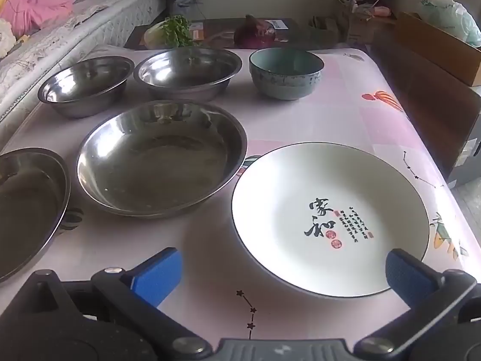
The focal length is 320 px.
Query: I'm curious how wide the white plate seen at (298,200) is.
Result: about 18.3 cm
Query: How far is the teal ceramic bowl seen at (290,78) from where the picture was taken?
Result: about 43.3 cm
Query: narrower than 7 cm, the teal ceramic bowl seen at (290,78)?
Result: no
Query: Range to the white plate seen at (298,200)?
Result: about 32.2 cm
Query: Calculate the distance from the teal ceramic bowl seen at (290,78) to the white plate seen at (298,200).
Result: about 19.5 cm
